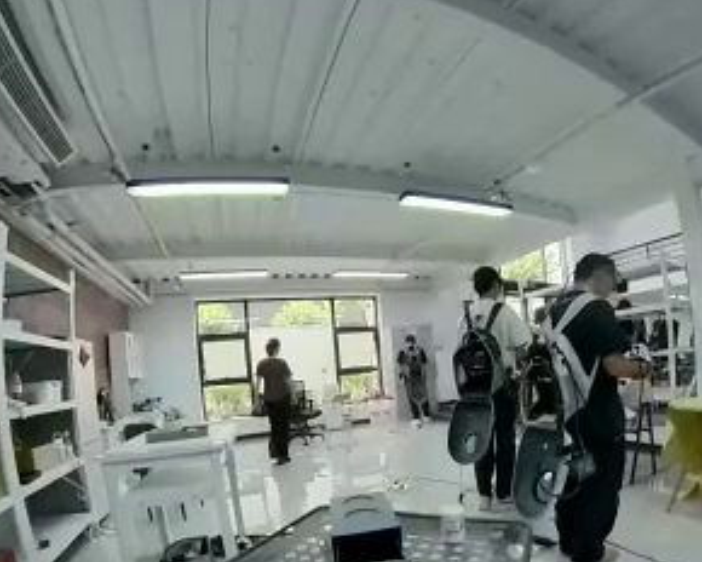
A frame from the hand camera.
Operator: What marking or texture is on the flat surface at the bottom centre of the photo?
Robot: Scattered pale spots
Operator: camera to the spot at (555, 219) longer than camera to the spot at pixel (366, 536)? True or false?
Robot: true
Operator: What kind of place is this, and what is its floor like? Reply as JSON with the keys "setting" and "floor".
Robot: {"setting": "indoor workshop or lab", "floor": "shiny white"}
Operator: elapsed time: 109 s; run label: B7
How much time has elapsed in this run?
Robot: The elapsed time is 109 s.
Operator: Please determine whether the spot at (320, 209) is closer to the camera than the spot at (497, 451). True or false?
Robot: false
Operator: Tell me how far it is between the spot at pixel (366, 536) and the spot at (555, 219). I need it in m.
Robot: It comes to 4.35m.
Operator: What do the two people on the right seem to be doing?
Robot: Standing with equipment worn on their backs
